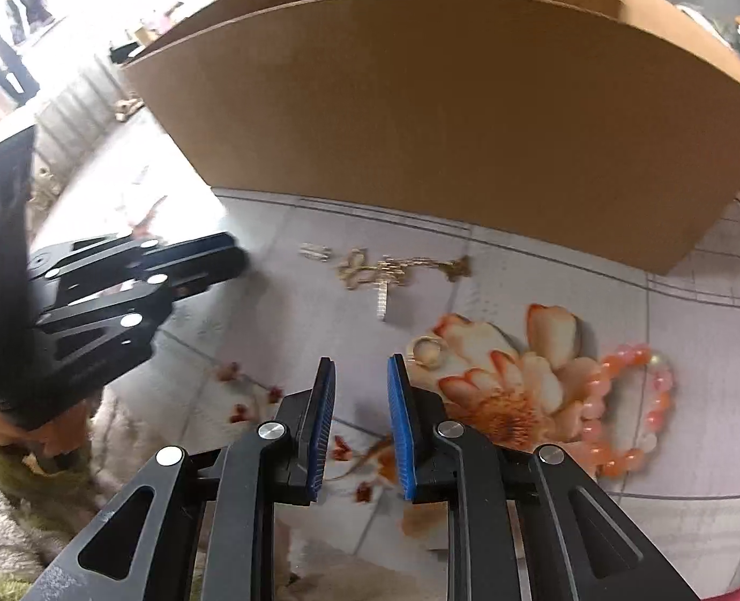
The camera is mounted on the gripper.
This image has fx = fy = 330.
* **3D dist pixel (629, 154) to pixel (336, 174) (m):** 0.132
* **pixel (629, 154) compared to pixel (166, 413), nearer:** pixel (629, 154)
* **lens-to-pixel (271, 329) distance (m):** 0.161
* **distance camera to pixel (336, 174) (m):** 0.156
